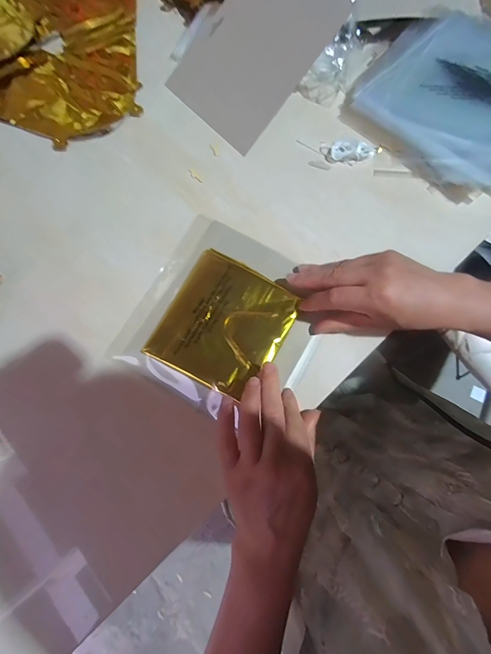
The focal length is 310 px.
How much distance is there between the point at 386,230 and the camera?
380mm

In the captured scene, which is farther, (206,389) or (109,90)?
(109,90)

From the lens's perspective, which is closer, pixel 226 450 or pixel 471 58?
pixel 226 450

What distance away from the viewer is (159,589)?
97.9cm

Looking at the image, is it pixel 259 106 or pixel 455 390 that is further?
pixel 455 390

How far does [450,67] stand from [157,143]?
392 millimetres

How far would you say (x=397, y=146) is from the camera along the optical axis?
1.263ft

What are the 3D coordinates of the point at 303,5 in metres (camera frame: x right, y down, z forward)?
(0.072, -0.402, 0.385)

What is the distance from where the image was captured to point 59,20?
451 millimetres

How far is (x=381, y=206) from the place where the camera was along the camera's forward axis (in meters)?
0.382

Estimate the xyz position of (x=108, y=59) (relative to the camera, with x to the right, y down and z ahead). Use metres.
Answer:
(-0.191, -0.373, 0.429)

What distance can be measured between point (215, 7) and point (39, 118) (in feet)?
0.915

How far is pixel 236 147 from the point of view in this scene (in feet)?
1.313

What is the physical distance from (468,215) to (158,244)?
0.375m

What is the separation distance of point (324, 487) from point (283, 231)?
31.0 cm

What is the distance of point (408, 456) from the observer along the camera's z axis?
1.045ft

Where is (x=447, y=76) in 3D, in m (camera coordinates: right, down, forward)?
(0.259, -0.322, 0.395)

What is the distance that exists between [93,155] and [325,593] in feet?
1.736

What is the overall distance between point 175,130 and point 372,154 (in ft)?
0.840

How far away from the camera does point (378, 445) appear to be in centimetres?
36.8

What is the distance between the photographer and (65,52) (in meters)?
0.434

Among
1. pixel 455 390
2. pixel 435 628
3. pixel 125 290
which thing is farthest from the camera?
pixel 455 390

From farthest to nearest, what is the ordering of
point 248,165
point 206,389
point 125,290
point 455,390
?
point 455,390, point 248,165, point 125,290, point 206,389
